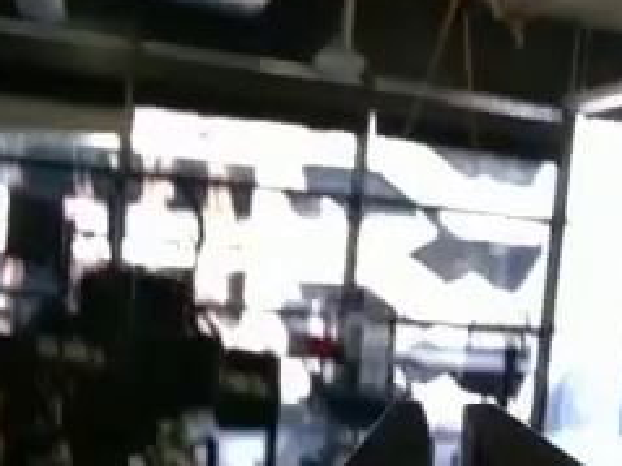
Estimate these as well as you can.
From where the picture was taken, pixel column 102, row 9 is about 473.9 cm away.
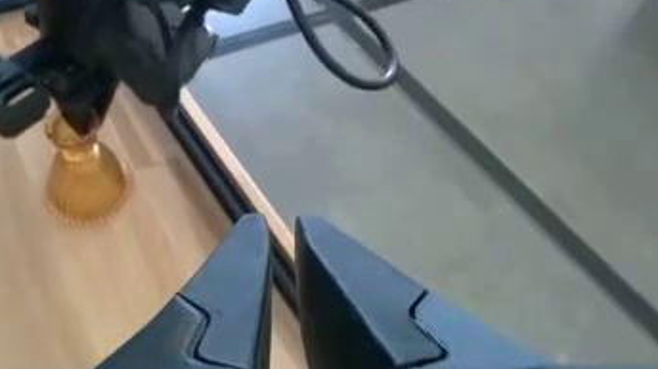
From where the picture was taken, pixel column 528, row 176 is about 190.4 cm away.
